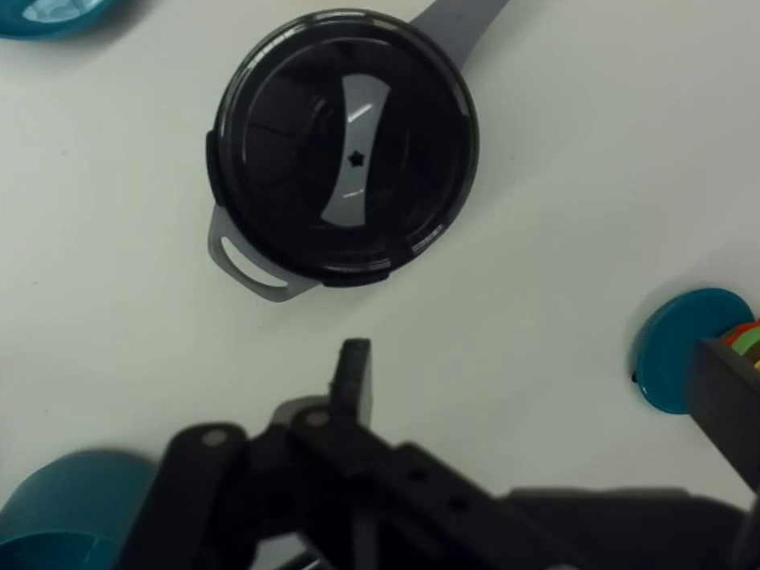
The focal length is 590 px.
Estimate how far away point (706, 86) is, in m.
0.377
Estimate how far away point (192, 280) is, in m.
0.352
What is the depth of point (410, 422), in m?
0.412
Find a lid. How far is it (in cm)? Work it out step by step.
Pixel: (345, 135)
Edges: (257, 248), (431, 41)
Size in pixels = √((431 - 257)² + (248 - 41)²) = 270 px
Physical size ≈ 11.6 cm
Depth = focal length × physical size / size in pixels = 590 × 11.6 / 270 = 25.3 cm
